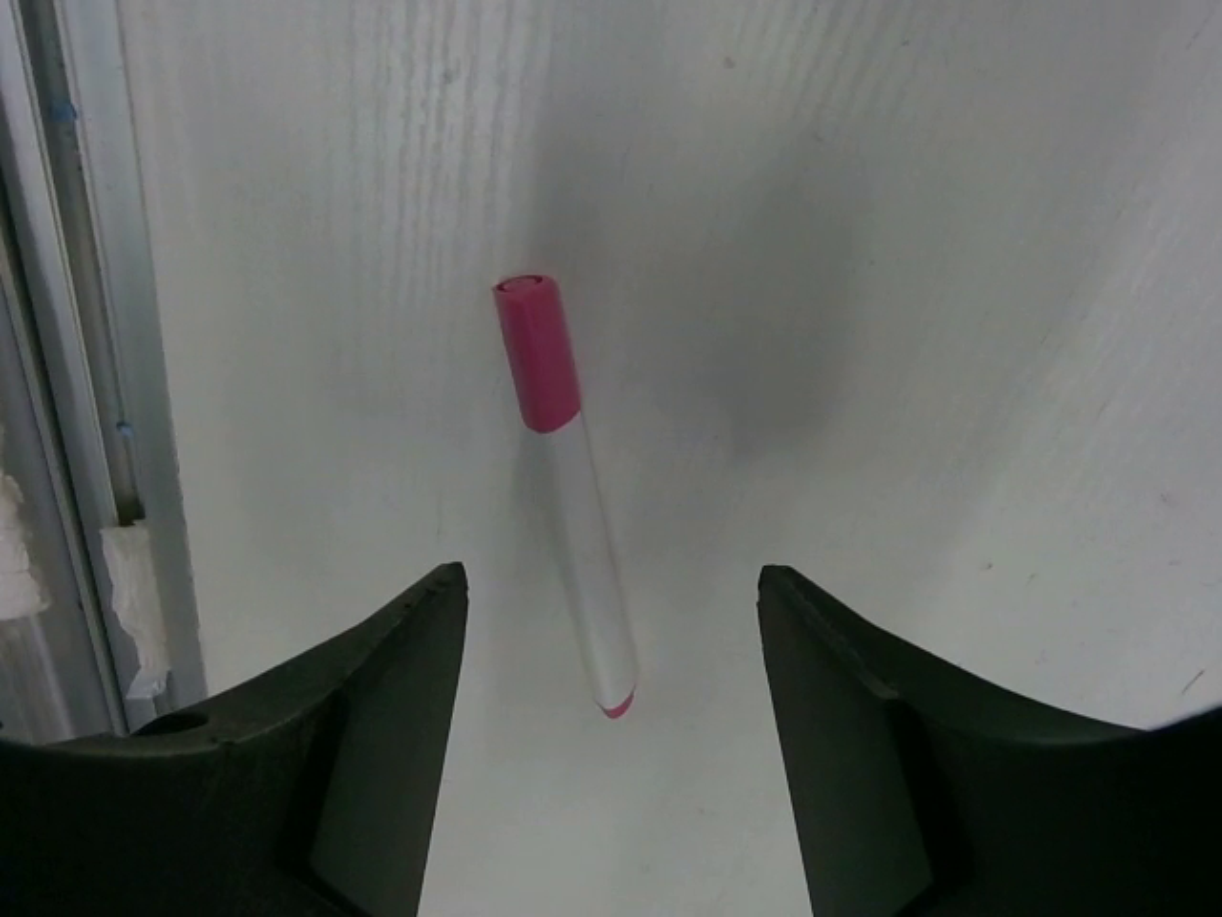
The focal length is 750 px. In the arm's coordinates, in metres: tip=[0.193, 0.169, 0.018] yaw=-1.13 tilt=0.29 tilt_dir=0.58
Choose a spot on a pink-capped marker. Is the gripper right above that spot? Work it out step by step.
Pink-capped marker: at (573, 516)
Spot straight below the gripper: (616, 489)
Gap right in the image ≈ -0.010 m
Gap up in the image ≈ -0.007 m
Image right, in the arm's axes = (cos(yaw), sin(yaw)) = (cos(-1.13), sin(-1.13)) = (0.427, -0.904)
Image up, in the arm's axes = (-sin(yaw), cos(yaw)) = (0.904, 0.427)
Move = gap right × image right + gap up × image up = -0.010 × (0.427, -0.904) + (-0.007) × (0.904, 0.427) = (-0.011, 0.006) m
New position = tip + move = (0.193, 0.169) + (-0.011, 0.006) = (0.182, 0.175) m
Distance to move = √((-0.011)² + 0.006²) = 0.013 m
Lined up (within 0.02 m)? 0.013 < 0.02, so yes
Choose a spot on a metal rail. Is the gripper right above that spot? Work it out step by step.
Metal rail: at (77, 383)
Spot straight below the gripper: (616, 489)
Gap right in the image ≈ -0.122 m
Gap up in the image ≈ 0.025 m
Image right, in the arm's axes = (cos(yaw), sin(yaw)) = (cos(-1.13), sin(-1.13)) = (0.427, -0.904)
Image up, in the arm's axes = (-sin(yaw), cos(yaw)) = (0.904, 0.427)
Move = gap right × image right + gap up × image up = -0.122 × (0.427, -0.904) + 0.025 × (0.904, 0.427) = (-0.029, 0.121) m
New position = tip + move = (0.193, 0.169) + (-0.029, 0.121) = (0.164, 0.290) m
Distance to move = √((-0.029)² + 0.121²) = 0.124 m
Lined up (within 0.02 m)? 0.124 ≥ 0.02, so no
